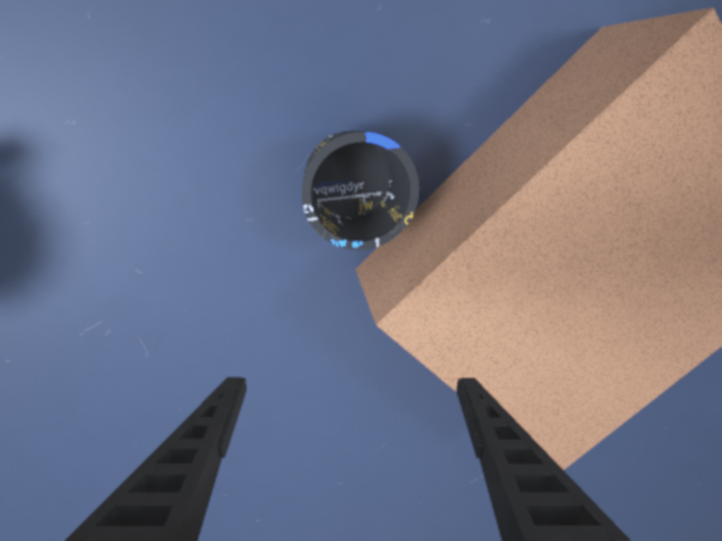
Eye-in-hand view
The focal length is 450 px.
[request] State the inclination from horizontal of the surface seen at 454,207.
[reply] Approximately 90°.
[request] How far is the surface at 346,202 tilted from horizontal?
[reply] Approximately 0°.
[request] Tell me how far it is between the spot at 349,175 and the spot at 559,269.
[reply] Approximately 12.3cm.
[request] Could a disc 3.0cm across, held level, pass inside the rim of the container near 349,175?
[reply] Yes.
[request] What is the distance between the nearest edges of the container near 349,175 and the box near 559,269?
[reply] Approximately 1.3cm.
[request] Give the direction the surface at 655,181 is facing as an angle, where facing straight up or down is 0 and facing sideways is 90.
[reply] Approximately 0°.
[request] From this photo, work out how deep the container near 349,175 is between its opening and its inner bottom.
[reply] Approximately 3.7cm.
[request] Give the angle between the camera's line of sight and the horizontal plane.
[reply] Approximately 66°.
